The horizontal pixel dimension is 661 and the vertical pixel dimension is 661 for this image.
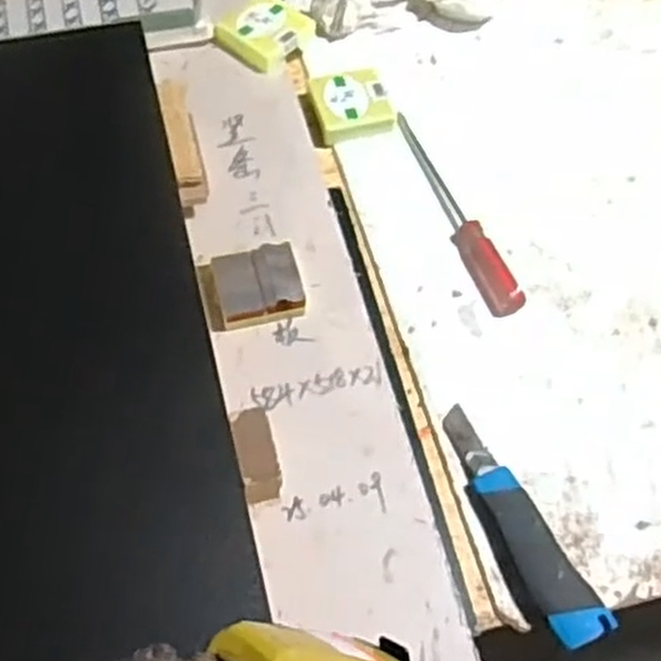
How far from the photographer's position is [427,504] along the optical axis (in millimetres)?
558

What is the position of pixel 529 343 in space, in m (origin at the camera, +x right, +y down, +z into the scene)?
(0.152, 0.011, 0.647)

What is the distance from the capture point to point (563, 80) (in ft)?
2.582

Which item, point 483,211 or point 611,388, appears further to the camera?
point 483,211

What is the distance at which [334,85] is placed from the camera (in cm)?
74.1

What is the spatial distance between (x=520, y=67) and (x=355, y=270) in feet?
0.933

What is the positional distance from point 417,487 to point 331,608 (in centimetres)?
9.9

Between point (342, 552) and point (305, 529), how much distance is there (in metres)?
0.029

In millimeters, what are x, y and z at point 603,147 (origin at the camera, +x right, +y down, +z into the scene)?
(238, -159, 746)

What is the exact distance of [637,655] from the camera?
4.250 feet

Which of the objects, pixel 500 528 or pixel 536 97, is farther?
pixel 536 97

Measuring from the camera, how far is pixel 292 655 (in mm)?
272

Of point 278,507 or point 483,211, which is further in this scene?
point 483,211

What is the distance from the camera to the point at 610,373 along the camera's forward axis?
0.635m

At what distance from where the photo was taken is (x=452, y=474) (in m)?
0.589

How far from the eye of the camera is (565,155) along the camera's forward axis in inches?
29.16

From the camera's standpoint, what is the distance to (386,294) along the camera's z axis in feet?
2.189

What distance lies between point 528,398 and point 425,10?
41.4 centimetres

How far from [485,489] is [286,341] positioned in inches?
6.98

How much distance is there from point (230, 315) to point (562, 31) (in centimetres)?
44.7

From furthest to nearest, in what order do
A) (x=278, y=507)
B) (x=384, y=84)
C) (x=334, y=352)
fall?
1. (x=384, y=84)
2. (x=334, y=352)
3. (x=278, y=507)

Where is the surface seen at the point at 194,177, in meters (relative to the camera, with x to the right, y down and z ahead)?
(-0.106, -0.118, 0.651)

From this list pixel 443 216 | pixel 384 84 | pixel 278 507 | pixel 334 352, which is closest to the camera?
pixel 278 507
